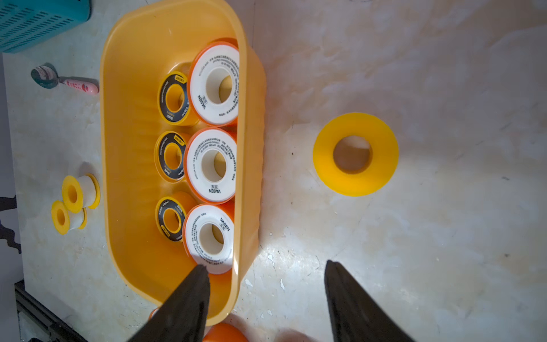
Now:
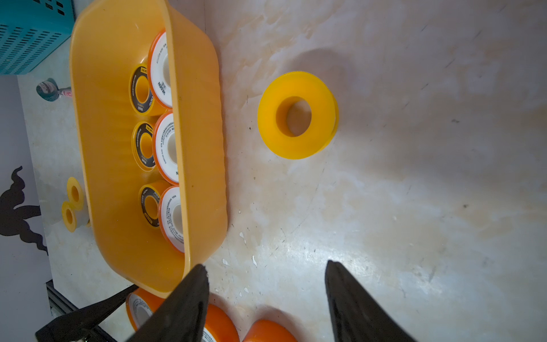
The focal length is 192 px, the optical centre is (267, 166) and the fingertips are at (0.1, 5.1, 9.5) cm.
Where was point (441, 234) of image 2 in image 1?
[480, 278]
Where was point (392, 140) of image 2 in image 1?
[442, 187]
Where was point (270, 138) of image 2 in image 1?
[324, 171]
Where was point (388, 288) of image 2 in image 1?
[423, 322]
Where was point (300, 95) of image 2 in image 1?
[363, 136]
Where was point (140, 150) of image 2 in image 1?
[163, 159]
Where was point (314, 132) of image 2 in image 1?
[372, 172]
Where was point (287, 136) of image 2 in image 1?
[342, 171]
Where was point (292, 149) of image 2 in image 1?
[347, 185]
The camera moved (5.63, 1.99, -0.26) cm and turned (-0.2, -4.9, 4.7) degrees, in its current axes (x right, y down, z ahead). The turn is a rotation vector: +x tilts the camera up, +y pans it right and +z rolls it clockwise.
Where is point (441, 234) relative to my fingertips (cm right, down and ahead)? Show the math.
Match in image 1: (480, 278)
Lens distortion: small
Corrected for the turn = (480, 278) rotated by (0.2, 4.9, -4.7) degrees = (530, 269)
Shift in x = 530 - 441 = 89 px
Pixels from centre = 530 - 267 = 263 px
Depth = (focal length · move right - pixels from centre · move ahead) / shift = (192 · 5.63 - 263 · (-0.26)) / 89 = (1080.96 - (-68.38)) / 89 = 1149.34 / 89 = 12.9 cm
Right of the camera ≈ 11.7 cm
Down from the camera ≈ 4.3 cm
From the fingertips = (right, down, depth) - fingertips = (11.7, 4.3, 12.9) - (0.1, 5.1, 9.5) = (11.6, -0.8, 3.4) cm
Would the fingertips close on that exact spot? no
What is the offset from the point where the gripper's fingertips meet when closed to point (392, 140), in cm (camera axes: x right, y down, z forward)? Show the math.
Match in image 1: (442, 187)
Lens distortion: small
Corrected for the turn = (442, 187) rotated by (0.2, 4.9, -4.7) degrees = (476, 172)
Shift in x = 476 - 392 = 84 px
Pixels from centre = 476 - 267 = 209 px
Depth = (focal length · move right - pixels from centre · move ahead) / shift = (192 · 5.63 - 209 · (-0.26)) / 84 = (1080.96 - (-54.34)) / 84 = 1135.3 / 84 = 13.5 cm
Right of the camera = (x - centre x) · depth / focal length = (392 - 267) · 13.5 / 192 = 8.8 cm
Down from the camera = (y - centre y) · depth / focal length = (140 - 166) · 13.5 / 192 = -1.8 cm
From the fingertips = (right, down, depth) - fingertips = (8.8, -1.8, 13.5) - (0.1, 5.1, 9.5) = (8.7, -6.9, 4.0) cm
Would the fingertips close on that exact spot? no
